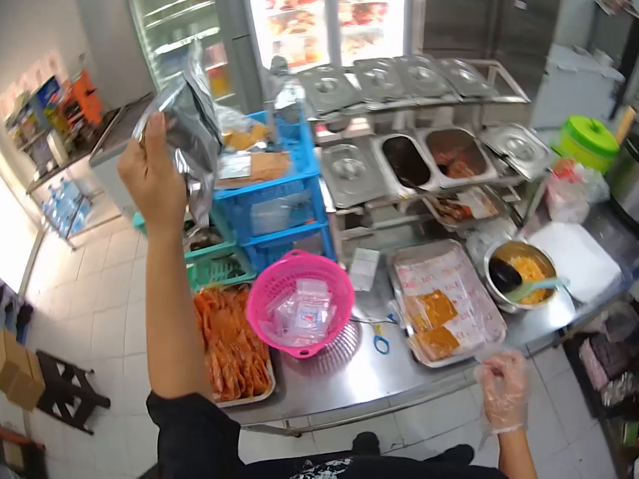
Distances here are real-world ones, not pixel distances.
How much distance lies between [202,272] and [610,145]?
136.5 cm

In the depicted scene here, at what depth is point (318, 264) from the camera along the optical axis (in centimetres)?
65.7

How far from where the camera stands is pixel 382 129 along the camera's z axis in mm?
706

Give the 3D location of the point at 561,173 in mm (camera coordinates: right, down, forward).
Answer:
(712, -208, 684)

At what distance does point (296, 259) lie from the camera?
66.8cm

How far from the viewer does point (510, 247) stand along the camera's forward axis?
2.051ft

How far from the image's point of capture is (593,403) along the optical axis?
36.47 inches

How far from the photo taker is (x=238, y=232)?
66.1 centimetres

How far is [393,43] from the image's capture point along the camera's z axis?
6.229 ft

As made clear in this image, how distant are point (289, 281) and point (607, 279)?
89.2cm

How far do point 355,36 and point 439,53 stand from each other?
1.969ft

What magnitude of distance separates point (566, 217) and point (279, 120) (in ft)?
2.960

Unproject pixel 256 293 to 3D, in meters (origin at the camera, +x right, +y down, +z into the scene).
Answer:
(-0.138, 0.114, 0.642)

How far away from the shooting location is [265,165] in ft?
1.887

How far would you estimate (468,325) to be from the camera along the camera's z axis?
622mm

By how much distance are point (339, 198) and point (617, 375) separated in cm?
167.3

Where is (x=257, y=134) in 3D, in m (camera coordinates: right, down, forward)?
(-0.146, -0.231, 0.648)

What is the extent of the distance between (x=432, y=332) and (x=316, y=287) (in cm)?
28.9
